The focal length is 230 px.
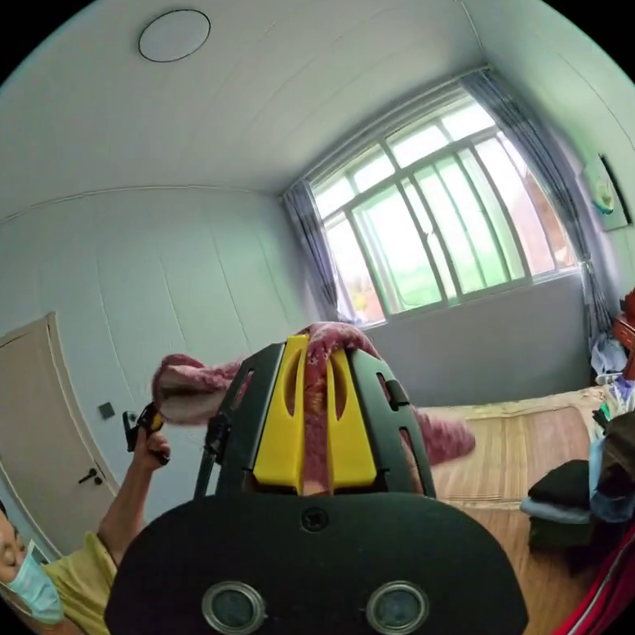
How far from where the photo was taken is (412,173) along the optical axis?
1967 millimetres

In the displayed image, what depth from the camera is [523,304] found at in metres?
1.443

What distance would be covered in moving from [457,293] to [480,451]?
1.425 meters

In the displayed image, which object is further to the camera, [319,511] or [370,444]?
[370,444]

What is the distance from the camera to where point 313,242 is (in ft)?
9.066

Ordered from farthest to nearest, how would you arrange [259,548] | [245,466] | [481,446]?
[481,446]
[245,466]
[259,548]

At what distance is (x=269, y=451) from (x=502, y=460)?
1.295 m

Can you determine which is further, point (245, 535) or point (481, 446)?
point (481, 446)

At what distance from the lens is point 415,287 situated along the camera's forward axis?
2.166 meters

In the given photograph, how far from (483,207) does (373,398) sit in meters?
2.357

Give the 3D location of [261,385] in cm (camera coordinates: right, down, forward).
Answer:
(-2.2, 2.6, 8.6)

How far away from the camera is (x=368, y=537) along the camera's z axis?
3.5 cm

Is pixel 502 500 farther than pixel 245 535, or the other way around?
pixel 502 500

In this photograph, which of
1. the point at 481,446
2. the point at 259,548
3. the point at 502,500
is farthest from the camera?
the point at 481,446

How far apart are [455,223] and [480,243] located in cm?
29.5

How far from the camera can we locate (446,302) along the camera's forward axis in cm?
195.3

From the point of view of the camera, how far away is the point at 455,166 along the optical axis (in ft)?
5.569

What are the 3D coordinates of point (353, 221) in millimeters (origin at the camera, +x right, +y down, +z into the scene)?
(412, -1114, 2542)

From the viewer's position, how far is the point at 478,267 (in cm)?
174.1

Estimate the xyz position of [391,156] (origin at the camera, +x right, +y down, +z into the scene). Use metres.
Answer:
(0.754, -1.721, 2.054)

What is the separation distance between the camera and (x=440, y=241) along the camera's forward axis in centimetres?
192.6

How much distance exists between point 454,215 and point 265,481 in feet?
7.824

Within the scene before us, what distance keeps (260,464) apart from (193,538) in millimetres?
29
